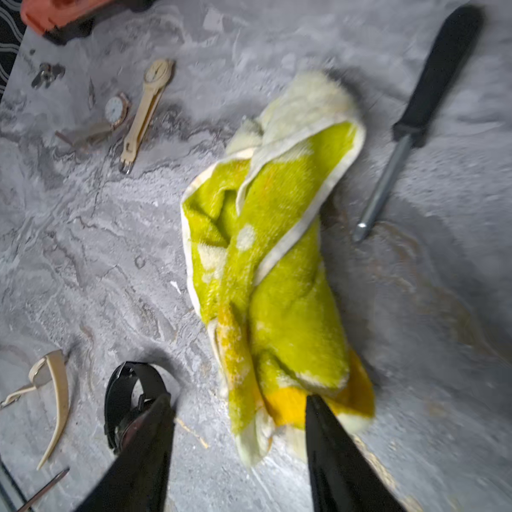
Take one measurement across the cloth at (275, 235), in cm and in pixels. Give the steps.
Real size ~ 20.8 cm
Opposite edges: (271, 103), (281, 429)
Size in the image = sqrt((281 - 271)**2 + (429 - 103)**2) = 326 px
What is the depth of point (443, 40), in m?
0.17
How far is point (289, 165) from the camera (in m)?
0.17
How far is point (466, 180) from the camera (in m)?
0.16
